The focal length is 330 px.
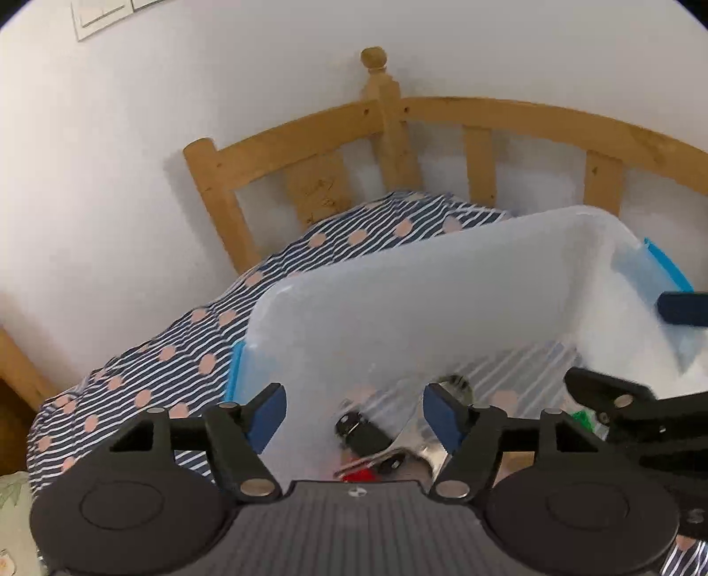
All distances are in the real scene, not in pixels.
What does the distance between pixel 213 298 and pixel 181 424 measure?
43.7 cm

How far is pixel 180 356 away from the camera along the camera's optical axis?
0.380 meters

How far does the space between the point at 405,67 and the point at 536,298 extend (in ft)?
1.375

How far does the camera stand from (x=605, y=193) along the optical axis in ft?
0.795

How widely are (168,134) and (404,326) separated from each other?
0.391 meters

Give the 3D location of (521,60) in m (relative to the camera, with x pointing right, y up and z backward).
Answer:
(0.191, 0.283, -0.251)

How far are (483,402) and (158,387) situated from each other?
0.370m

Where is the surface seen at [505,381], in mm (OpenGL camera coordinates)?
(137, -63, -266)

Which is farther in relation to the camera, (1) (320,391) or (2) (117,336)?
(2) (117,336)

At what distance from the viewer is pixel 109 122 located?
0.940ft

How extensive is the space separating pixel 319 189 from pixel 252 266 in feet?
0.491

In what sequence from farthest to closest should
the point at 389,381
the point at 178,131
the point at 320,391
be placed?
the point at 178,131 → the point at 389,381 → the point at 320,391

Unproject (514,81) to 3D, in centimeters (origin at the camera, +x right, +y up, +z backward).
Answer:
(19.0, 26.8, -27.8)

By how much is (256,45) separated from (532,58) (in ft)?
1.171

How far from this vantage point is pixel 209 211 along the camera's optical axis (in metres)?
0.382

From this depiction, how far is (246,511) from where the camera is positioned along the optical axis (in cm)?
5.1

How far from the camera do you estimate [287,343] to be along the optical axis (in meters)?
0.221

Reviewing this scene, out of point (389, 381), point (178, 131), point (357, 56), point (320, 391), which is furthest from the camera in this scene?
point (357, 56)

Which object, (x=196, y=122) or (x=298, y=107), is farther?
(x=298, y=107)

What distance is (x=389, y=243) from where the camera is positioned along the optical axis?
39.9 centimetres

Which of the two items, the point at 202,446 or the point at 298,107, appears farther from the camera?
the point at 298,107

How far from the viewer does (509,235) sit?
0.643ft

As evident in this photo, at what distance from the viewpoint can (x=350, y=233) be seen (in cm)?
44.3
